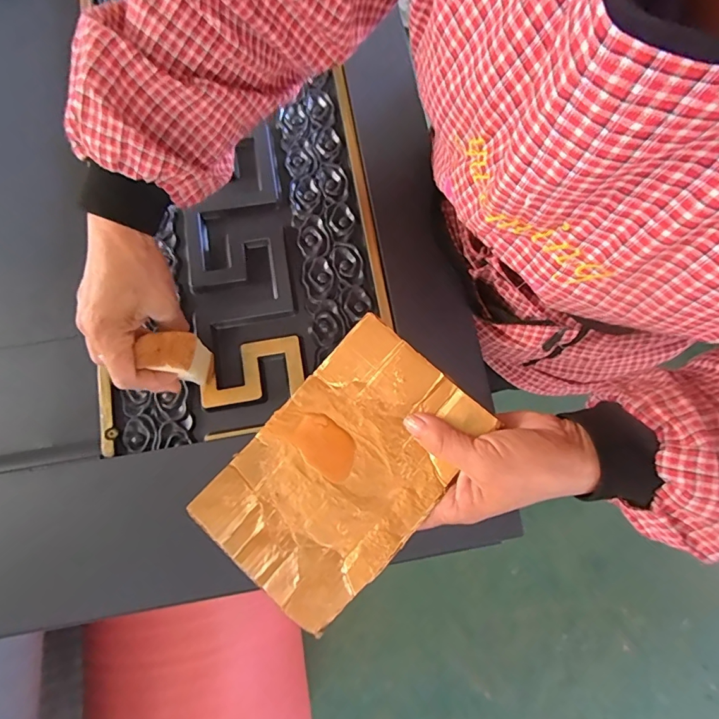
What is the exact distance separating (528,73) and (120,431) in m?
0.39

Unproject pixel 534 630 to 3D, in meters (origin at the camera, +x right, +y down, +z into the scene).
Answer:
(0.455, 0.704, 1.135)

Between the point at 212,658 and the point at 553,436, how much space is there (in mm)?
837

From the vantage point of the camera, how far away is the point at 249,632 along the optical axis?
0.84 m

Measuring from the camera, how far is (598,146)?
167 millimetres

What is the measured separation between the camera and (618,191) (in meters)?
0.19

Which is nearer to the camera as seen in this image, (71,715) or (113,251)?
(113,251)

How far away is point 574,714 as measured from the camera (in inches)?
40.50

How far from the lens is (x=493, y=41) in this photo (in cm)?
20.7

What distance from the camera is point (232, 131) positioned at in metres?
0.31

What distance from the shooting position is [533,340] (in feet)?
1.26

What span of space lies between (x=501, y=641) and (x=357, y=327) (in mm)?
1187

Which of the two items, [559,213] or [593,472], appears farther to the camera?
[593,472]

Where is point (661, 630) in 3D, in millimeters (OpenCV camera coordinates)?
(732, 657, 1059)

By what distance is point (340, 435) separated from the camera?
284mm

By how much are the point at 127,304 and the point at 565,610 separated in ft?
4.23

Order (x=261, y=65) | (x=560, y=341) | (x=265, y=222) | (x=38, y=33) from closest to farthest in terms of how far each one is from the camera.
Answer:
(x=261, y=65)
(x=560, y=341)
(x=265, y=222)
(x=38, y=33)

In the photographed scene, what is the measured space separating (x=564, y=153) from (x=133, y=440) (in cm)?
38.2

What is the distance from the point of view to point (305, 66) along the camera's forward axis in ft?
1.02

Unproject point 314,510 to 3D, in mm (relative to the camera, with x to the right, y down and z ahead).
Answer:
(-28, 94, 273)

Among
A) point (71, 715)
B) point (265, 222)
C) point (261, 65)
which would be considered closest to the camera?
point (261, 65)

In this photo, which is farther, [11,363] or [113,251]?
[11,363]

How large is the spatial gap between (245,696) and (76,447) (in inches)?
27.35
